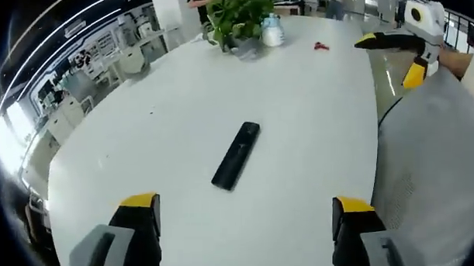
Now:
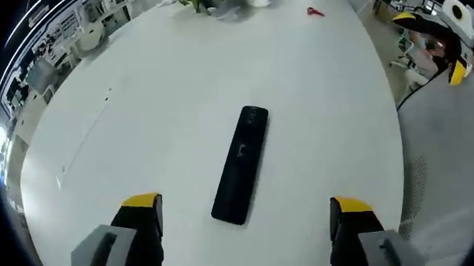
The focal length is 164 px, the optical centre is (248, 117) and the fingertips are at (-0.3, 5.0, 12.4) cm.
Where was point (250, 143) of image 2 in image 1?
[247, 143]
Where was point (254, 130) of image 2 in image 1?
[249, 137]
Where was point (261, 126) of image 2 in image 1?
[254, 135]
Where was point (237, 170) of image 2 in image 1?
[233, 159]
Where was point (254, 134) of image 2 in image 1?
[249, 139]
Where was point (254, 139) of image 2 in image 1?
[247, 142]
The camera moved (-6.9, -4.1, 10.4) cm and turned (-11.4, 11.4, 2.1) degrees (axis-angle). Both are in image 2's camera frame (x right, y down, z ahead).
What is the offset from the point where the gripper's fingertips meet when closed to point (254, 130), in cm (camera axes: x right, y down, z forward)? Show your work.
Match in image 1: (249, 137)
Lens distortion: small
Corrected for the turn = (249, 137) rotated by (11.4, -11.4, -2.1) degrees = (216, 105)
Shift in x = 216 - 254 = -38 px
Pixels from centre = 216 - 248 = -32 px
Depth = (focal length × move right - pixels from centre × move ahead) / shift = (164 × (-6.9) - (-32) × 10.4) / (-38) = (-1131.6 - (-332.8)) / (-38) = -798.8 / (-38) = 21.0 cm
Right of the camera = (x - centre x) × depth / focal length = (254 - 248) × 21.0 / 164 = 0.8 cm
Down from the camera = (y - centre y) × depth / focal length = (130 - 117) × 21.0 / 164 = 1.7 cm
Offset = (right, down, depth) - fingertips = (0.8, 1.7, 21.0) - (-0.3, 5.0, 12.4) = (1.1, -3.3, 8.6) cm
If I closed now, would that point be between the fingertips? no
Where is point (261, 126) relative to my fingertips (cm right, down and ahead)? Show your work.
Match in image 1: (254, 135)
Lens distortion: small
Corrected for the turn = (254, 135) rotated by (11.4, -11.4, -2.1) degrees = (221, 103)
Shift in x = 221 - 261 = -40 px
Pixels from centre = 221 - 248 = -27 px
Depth = (focal length × move right - pixels from centre × move ahead) / shift = (164 × (-6.9) - (-27) × 10.4) / (-40) = (-1131.6 - (-280.8)) / (-40) = -850.8 / (-40) = 21.3 cm
Right of the camera = (x - centre x) × depth / focal length = (261 - 248) × 21.3 / 164 = 1.7 cm
Down from the camera = (y - centre y) × depth / focal length = (126 - 117) × 21.3 / 164 = 1.2 cm
Offset = (right, down, depth) - fingertips = (1.7, 1.2, 21.3) - (-0.3, 5.0, 12.4) = (2.0, -3.8, 8.9) cm
If I closed now, would that point be between the fingertips? no
